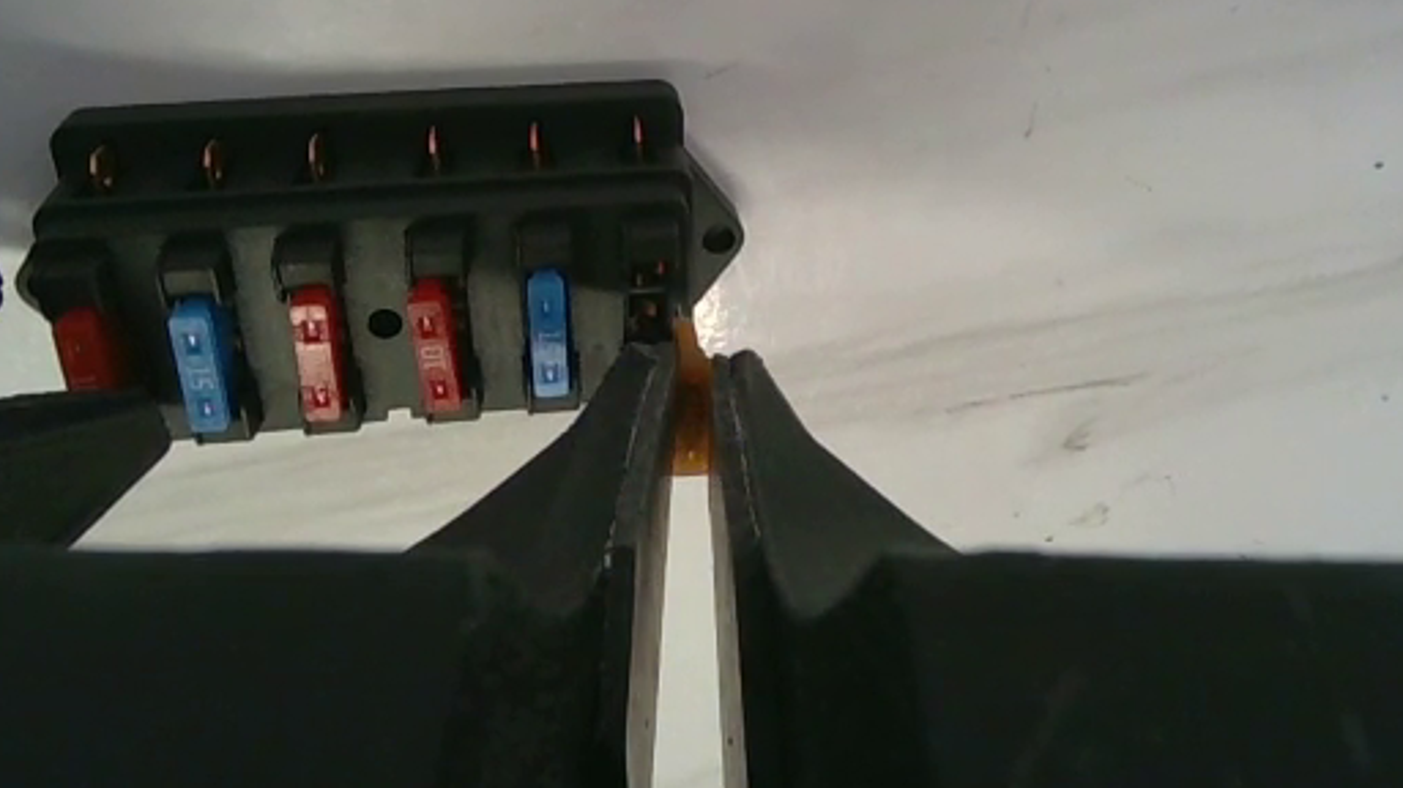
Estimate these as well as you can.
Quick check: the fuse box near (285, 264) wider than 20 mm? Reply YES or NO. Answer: YES.
